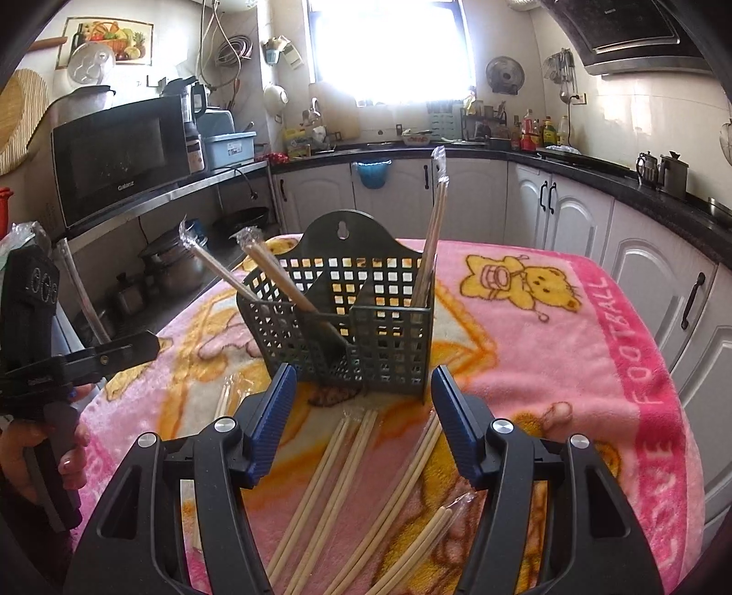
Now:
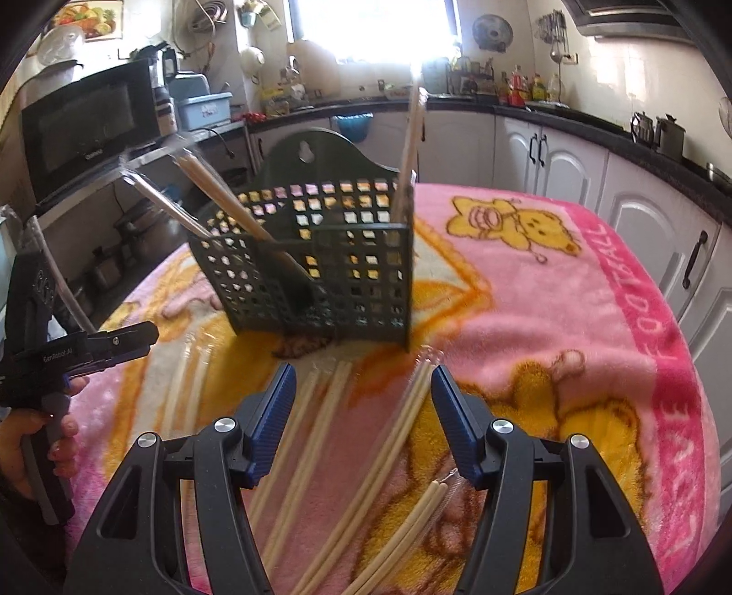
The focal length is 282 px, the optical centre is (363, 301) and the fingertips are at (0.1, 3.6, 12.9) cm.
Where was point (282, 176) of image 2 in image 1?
[319, 246]
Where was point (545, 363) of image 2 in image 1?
[537, 414]
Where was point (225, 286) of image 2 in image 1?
[267, 342]
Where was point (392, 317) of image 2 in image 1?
[412, 376]
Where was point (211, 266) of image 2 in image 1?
[256, 324]
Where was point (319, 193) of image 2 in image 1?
[352, 266]
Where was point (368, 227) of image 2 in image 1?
[396, 309]
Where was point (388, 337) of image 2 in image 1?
[408, 391]
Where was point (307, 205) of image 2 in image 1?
[342, 275]
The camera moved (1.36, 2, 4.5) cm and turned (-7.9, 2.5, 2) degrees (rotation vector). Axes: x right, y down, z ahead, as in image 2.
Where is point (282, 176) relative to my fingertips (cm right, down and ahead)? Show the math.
Same point in image 1: (319, 246)
Lens distortion: too large to triangulate
Estimated depth: about 22.0 cm
Right of the camera: about -7.0 cm
Down from the camera: about -10.8 cm
From the fingertips = (right, down, depth) - fingertips = (-7.0, -10.8, 22.0) - (0.1, 3.6, 12.9) = (-7.1, -14.4, 9.1) cm
Between the fingers? no
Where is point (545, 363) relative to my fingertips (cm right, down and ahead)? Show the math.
Same point in image 1: (537, 414)
Lens distortion: too large to triangulate
Estimated depth: about 17.8 cm
Right of the camera: about 13.9 cm
Down from the camera: about 4.8 cm
From the fingertips = (right, down, depth) - fingertips = (13.9, 4.8, 17.8) - (0.1, 3.6, 12.9) = (13.8, 1.2, 4.9) cm
Between the fingers? no
